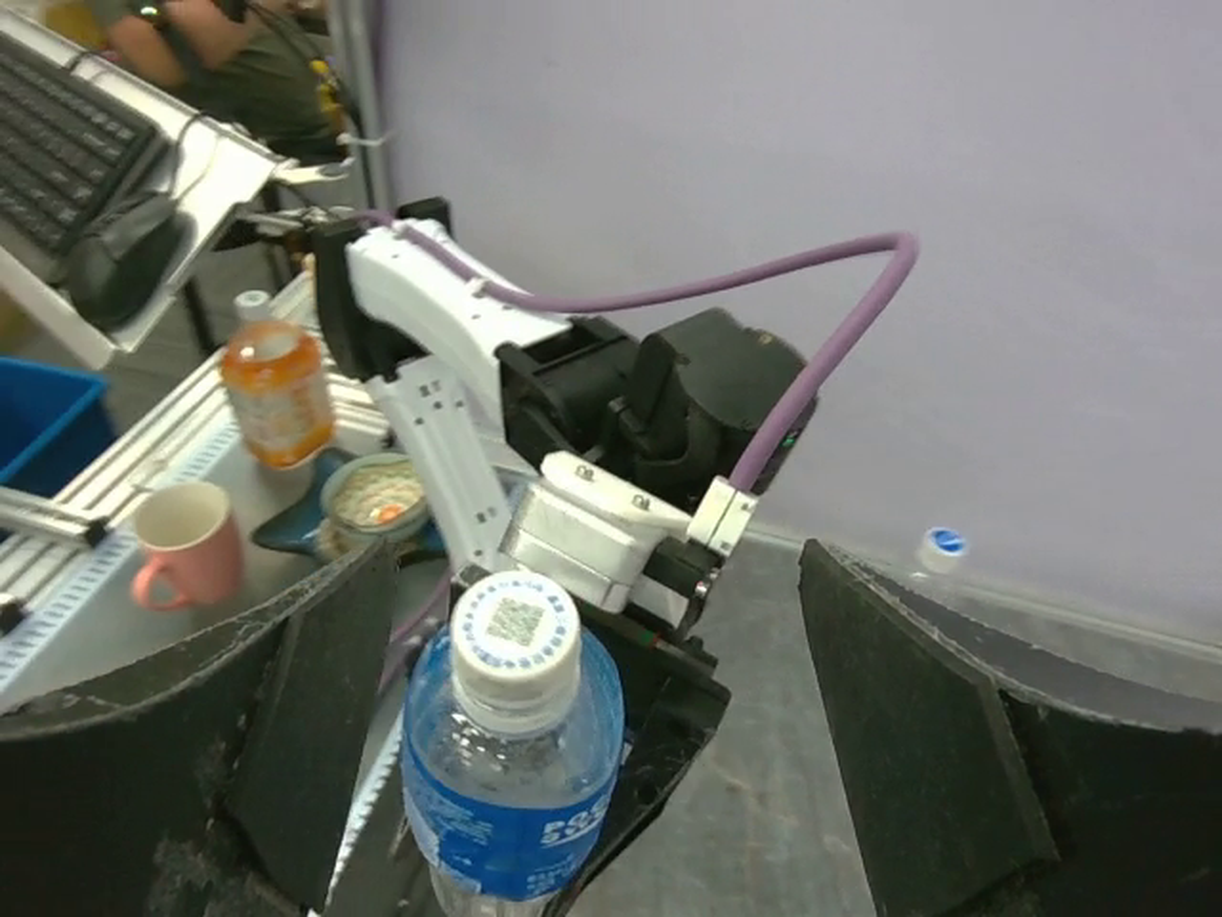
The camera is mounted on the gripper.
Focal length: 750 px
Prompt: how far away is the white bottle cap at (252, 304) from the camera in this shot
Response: 74.8 cm.

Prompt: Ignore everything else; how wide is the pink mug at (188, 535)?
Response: It measures about 8.3 cm.

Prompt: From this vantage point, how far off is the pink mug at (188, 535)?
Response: 69.8 cm from the camera.

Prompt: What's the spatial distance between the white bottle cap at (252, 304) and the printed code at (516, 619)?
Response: The distance is about 69.4 cm.

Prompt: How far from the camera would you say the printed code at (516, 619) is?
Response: That's 17.2 cm.

